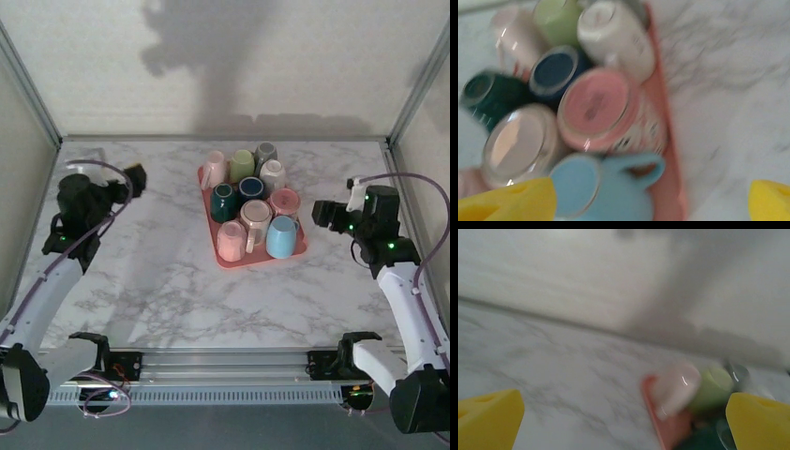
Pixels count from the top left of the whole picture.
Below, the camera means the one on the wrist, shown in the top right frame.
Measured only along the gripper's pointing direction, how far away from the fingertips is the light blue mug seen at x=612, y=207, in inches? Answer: 3.3 inches
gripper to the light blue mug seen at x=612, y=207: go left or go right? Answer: left
